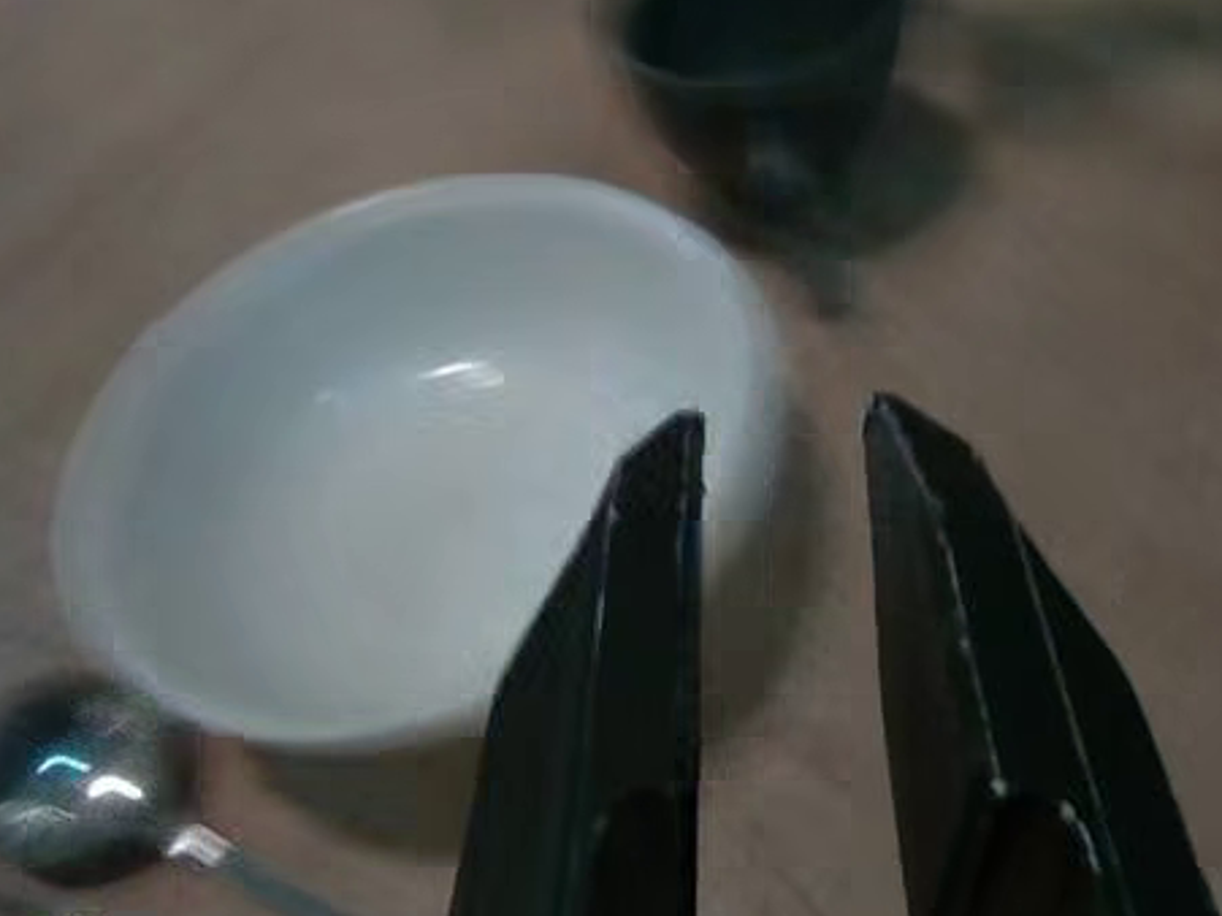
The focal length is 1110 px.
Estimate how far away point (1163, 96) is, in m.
0.39
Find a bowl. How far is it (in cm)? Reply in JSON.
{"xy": [421, 440], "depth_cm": 29.5}
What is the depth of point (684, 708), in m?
0.07
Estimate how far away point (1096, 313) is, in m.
0.32
